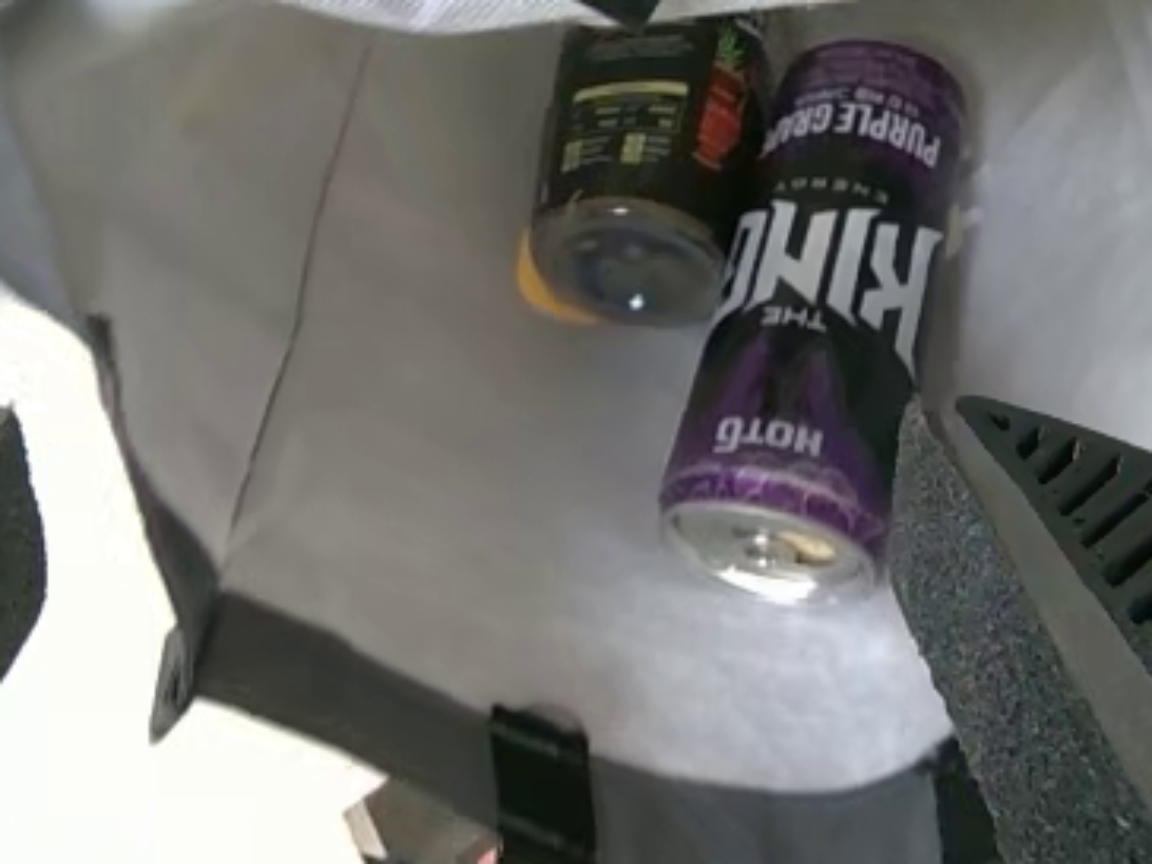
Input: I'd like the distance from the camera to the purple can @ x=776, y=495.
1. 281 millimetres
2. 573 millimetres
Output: 1
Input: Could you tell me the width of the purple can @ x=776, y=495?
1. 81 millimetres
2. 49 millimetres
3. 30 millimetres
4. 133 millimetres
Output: 2
